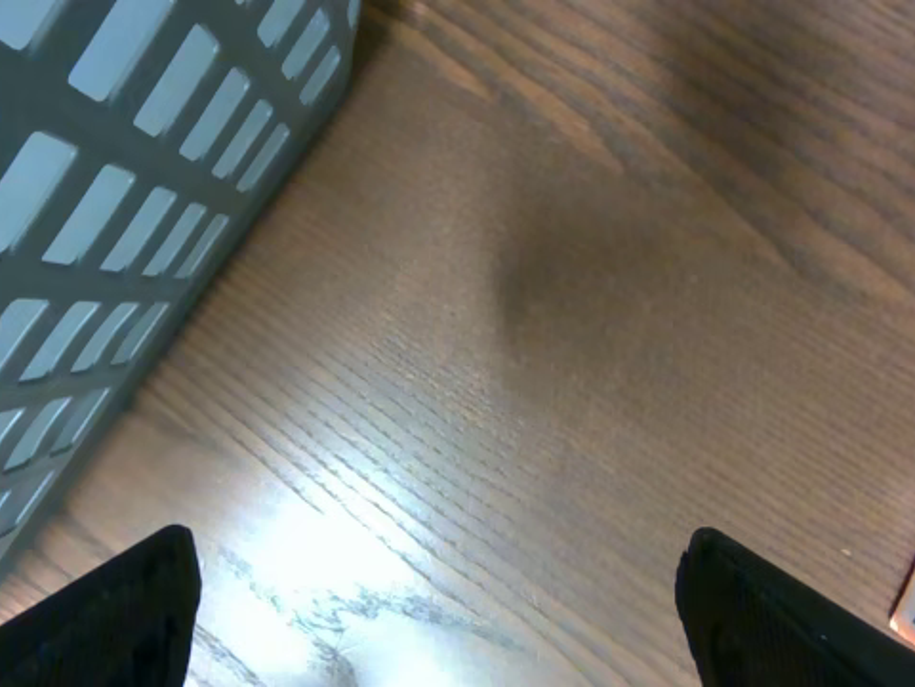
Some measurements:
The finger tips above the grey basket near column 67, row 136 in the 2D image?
No.
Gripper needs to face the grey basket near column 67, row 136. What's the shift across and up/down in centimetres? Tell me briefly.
You'd go 7.0 centimetres to the left and 5.6 centimetres up.
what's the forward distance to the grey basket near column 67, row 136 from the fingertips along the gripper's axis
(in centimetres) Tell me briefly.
Still 5.4 centimetres.
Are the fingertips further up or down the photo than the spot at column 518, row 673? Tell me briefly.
In the photo, the fingertips appear further up.
